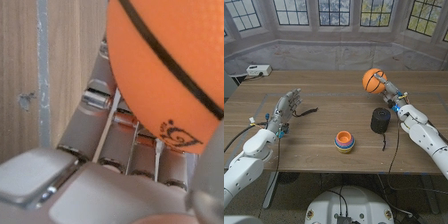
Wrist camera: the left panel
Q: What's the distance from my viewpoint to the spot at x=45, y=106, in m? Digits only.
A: 0.258
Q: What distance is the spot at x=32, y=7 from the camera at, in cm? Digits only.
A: 26.1
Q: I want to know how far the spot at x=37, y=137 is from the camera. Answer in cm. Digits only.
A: 23.7
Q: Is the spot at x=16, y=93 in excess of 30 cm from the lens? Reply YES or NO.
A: NO
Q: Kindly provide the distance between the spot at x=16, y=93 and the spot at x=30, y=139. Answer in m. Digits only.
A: 0.043
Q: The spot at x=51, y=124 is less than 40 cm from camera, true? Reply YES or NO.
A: YES
